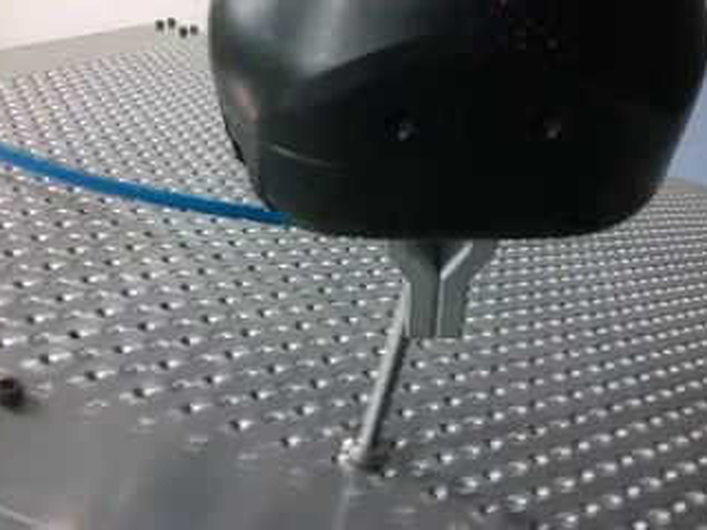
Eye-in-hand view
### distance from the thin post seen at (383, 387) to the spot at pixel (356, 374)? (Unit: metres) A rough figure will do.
about 0.06 metres

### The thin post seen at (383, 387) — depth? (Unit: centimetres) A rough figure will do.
about 25 centimetres

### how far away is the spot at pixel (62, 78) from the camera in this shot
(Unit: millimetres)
about 581 millimetres

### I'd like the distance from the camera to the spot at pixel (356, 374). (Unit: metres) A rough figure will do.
about 0.31 metres

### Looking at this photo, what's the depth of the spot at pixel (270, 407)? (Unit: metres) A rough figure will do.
about 0.27 metres

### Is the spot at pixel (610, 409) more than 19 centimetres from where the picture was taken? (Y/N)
Y

